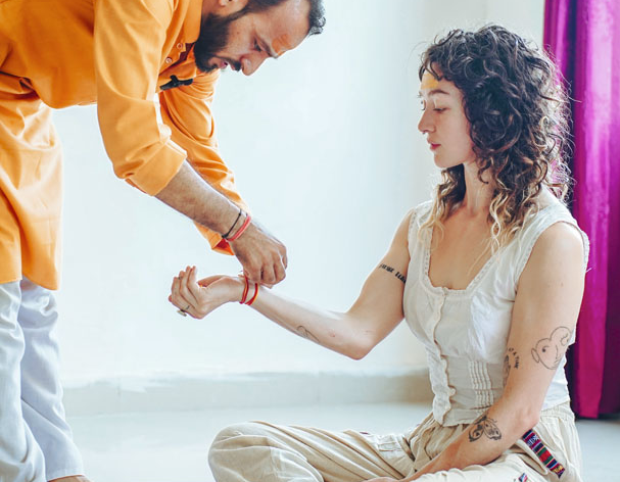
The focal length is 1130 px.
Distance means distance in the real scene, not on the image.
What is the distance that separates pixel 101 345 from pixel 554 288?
2267 mm

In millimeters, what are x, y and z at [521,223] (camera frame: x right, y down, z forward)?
(426, -36, 2288)

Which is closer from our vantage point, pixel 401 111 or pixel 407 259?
pixel 407 259

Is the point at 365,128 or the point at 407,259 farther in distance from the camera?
the point at 365,128

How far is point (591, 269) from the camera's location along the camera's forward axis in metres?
4.07

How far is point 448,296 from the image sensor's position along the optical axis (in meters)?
2.31

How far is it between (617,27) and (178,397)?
6.93ft

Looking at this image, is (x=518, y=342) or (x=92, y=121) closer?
(x=518, y=342)

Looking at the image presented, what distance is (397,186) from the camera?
4.67 meters

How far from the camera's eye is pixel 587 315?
4.08 metres

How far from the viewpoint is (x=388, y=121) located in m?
4.64

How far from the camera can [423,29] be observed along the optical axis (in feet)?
15.5

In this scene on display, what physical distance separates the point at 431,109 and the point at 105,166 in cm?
193

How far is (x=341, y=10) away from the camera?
453 centimetres

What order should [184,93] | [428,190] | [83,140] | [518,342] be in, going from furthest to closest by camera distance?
[428,190] > [83,140] > [184,93] > [518,342]

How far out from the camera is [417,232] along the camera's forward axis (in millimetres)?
2482

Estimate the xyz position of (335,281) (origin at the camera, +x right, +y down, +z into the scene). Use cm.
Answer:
(10, 16, 452)

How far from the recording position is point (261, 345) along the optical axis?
14.3 ft

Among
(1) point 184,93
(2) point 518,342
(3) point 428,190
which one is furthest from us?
(3) point 428,190

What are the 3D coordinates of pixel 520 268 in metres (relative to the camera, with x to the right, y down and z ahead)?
(0.41, 0.05, 2.24)

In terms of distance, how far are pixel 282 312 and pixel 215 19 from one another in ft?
2.09

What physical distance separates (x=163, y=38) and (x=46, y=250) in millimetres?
558

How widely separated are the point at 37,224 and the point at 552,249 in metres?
1.05
